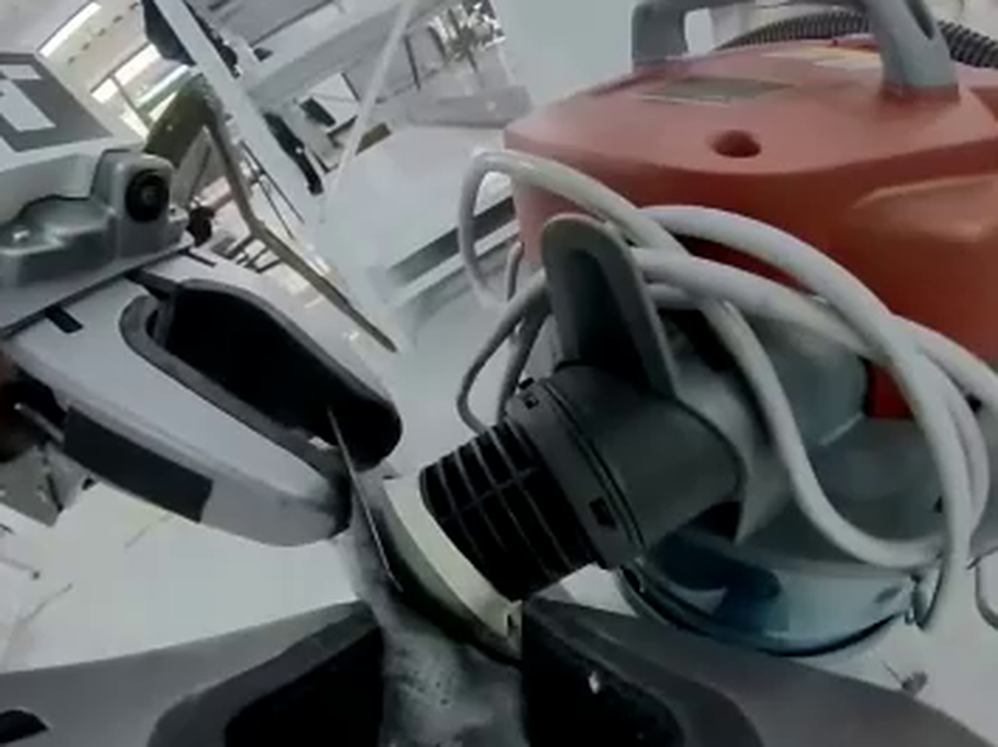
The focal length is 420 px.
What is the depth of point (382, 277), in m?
0.83
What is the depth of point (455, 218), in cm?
82.1
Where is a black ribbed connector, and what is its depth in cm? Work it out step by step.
Location: (491, 491)
Opposite edges: (456, 546), (555, 486)
Size in the image = √((555 − 456)² + (546 − 486)²) = 116 px
Physical size ≈ 3.0 cm
Depth = focal length × physical size / size in the image = 420 × 3.0 / 116 = 10.9 cm
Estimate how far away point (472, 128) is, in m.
1.35
